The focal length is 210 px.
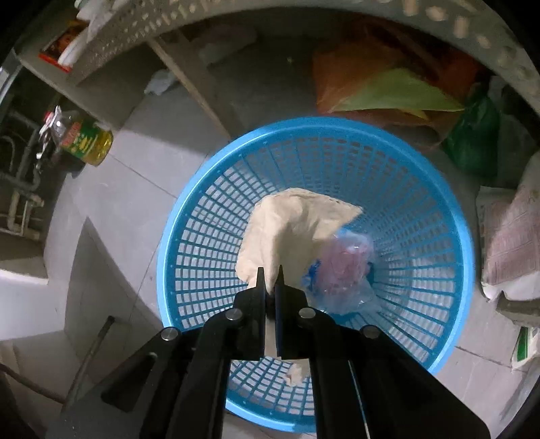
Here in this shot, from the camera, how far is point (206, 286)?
18.8 centimetres

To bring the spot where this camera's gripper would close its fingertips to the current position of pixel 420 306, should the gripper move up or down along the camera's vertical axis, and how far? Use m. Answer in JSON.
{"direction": "down", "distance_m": 0.039}

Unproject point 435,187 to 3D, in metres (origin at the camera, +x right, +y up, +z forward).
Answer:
(0.118, 0.025, 0.110)

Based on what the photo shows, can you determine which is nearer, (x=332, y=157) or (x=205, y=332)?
(x=205, y=332)

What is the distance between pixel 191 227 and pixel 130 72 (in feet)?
2.73

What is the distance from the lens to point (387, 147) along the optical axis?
5.01 inches

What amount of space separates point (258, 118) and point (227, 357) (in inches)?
17.69

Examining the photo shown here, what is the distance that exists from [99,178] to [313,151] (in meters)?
0.81

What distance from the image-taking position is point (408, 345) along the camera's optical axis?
128mm

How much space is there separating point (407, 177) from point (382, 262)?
12.2 cm

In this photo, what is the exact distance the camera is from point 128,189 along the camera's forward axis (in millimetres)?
507

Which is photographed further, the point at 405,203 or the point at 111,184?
the point at 111,184

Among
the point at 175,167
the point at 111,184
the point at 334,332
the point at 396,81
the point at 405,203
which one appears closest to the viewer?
the point at 334,332

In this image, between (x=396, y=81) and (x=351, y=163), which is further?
(x=396, y=81)

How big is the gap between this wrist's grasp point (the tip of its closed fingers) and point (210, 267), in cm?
8.5

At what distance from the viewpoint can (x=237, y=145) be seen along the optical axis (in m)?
0.16

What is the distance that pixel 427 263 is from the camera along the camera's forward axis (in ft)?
0.45

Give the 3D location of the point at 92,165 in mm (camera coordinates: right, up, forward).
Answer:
(-729, 242, 612)

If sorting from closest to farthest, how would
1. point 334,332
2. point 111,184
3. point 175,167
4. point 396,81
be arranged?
point 334,332 → point 396,81 → point 175,167 → point 111,184

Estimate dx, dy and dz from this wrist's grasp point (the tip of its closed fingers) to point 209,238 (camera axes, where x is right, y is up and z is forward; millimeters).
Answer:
(-56, 23, 63)

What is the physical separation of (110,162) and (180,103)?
355 mm

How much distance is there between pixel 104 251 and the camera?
0.49 meters

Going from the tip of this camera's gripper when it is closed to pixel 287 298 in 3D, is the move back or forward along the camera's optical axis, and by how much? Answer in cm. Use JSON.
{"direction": "back", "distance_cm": 3.9}

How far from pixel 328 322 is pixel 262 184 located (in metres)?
0.15

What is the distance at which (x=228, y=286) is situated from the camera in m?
0.21

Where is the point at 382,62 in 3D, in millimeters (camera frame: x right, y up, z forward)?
(167, 233, 197)

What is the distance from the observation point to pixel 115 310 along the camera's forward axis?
43.6 centimetres
